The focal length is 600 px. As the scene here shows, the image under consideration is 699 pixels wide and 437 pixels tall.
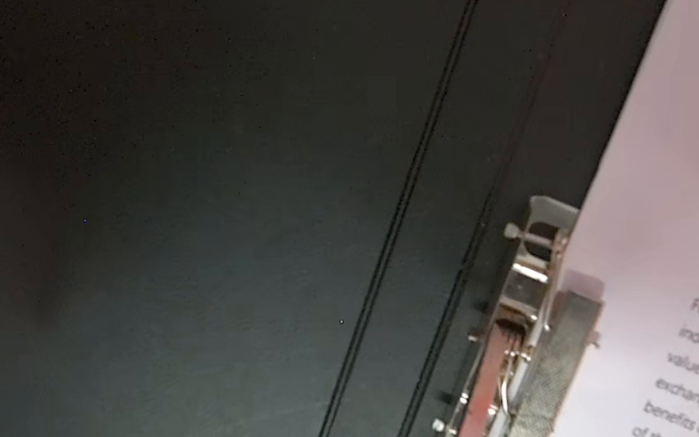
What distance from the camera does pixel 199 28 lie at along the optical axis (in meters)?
0.150

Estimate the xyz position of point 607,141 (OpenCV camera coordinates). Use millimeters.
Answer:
(61, -17, 137)

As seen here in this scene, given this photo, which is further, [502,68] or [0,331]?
[0,331]

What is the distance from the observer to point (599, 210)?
0.138 meters

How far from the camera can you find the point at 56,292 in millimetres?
165

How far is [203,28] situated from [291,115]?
0.028 metres

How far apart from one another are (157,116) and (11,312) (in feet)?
0.216

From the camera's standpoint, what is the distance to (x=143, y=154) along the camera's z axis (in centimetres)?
15.6

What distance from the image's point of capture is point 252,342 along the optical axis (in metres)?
0.158

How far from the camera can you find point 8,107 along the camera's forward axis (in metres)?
0.161

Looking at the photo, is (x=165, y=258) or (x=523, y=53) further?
(x=165, y=258)

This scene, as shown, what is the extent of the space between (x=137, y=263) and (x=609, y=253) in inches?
4.70

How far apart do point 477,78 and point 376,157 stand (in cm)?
2.9

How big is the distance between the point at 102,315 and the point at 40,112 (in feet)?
0.167

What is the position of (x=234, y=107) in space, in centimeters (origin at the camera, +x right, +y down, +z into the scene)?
(-2.8, -2.5, 15.1)

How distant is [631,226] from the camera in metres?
0.138

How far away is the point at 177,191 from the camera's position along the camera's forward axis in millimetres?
156

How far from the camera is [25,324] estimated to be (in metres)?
0.168

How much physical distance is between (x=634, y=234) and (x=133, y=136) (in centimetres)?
12.5

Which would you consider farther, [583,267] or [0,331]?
[0,331]

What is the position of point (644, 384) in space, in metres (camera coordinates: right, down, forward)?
(0.074, 0.039, 0.141)
